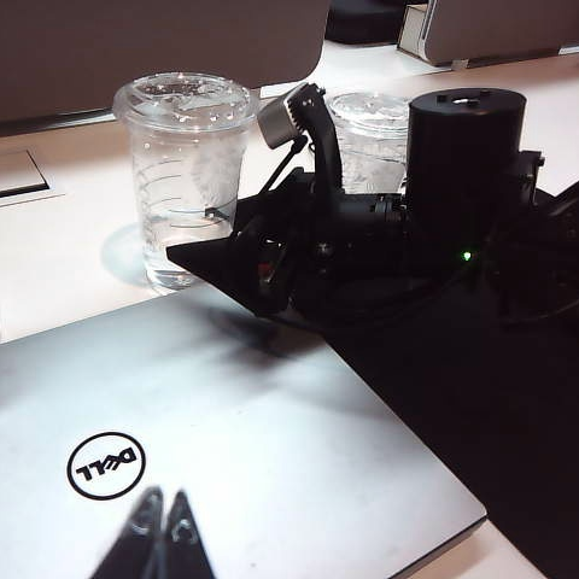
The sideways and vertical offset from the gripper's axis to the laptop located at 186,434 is 0.01 m to the left and 0.14 m down.
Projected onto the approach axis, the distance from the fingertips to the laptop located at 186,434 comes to 0.16 m.
